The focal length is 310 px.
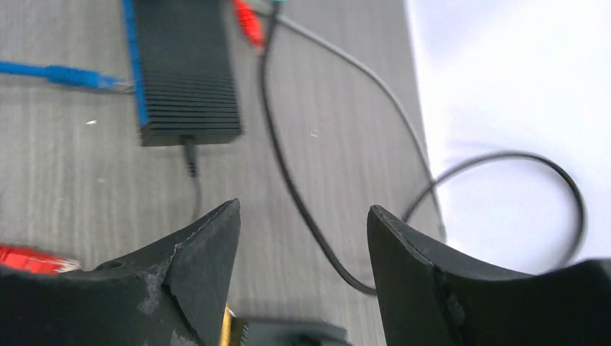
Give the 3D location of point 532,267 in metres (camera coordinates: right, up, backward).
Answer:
(0.277, -0.115, -0.380)

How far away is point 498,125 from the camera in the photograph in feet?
1.337

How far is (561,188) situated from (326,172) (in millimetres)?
279

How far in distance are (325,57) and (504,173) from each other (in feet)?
0.900

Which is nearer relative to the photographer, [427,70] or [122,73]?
[122,73]

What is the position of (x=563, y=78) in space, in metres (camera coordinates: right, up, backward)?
(0.298, 0.111, -0.359)

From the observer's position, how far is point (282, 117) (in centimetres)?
29.3

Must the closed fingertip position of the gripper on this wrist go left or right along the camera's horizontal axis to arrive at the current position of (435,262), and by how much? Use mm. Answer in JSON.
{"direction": "right", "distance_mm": 35}

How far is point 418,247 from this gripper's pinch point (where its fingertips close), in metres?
0.069

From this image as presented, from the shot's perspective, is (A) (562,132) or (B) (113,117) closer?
(B) (113,117)

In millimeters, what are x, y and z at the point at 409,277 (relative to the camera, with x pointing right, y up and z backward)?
(29, -29, -87)

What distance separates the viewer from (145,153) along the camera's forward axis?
21.0 centimetres

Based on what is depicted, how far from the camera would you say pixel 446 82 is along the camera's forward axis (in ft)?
1.508

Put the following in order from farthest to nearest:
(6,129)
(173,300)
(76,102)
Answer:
(76,102) → (6,129) → (173,300)

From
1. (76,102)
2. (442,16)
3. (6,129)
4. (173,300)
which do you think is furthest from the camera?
(442,16)

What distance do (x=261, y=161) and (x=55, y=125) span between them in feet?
0.466

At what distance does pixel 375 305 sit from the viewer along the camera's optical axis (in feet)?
1.099

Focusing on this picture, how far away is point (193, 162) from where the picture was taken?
0.223 metres

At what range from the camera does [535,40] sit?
379 mm

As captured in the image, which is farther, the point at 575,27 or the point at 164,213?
the point at 575,27

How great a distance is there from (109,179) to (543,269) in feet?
1.503

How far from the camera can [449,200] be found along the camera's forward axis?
0.453 m

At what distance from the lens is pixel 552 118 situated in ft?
1.200

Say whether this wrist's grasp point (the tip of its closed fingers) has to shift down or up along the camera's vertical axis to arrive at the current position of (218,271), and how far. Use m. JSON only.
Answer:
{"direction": "down", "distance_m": 0.019}

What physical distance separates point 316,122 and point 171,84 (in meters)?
0.155

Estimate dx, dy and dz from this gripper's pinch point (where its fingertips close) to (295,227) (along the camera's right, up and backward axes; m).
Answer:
(-0.007, -0.031, -0.133)

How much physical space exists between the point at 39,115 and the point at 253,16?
190 mm
